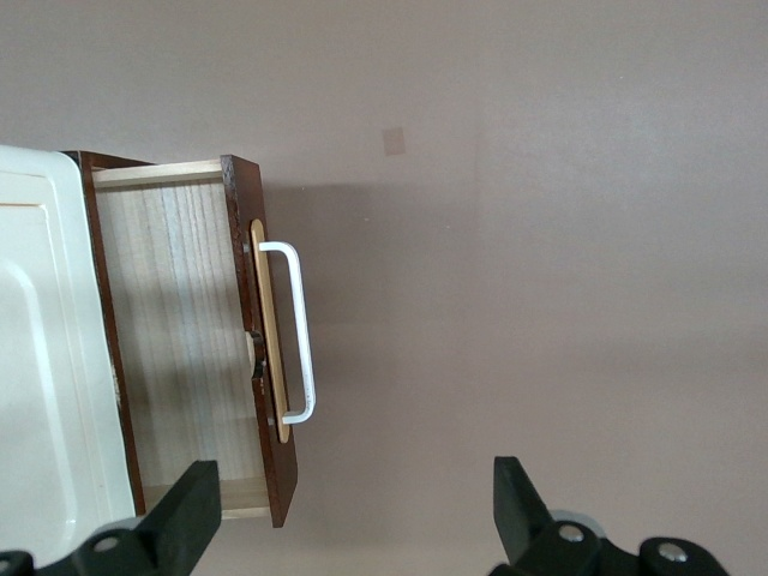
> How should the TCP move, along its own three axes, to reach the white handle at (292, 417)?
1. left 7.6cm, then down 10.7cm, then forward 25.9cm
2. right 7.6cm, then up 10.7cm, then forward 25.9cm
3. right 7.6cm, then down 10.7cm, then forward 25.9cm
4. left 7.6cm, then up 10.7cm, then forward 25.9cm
1
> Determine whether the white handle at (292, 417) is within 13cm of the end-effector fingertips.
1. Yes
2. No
2
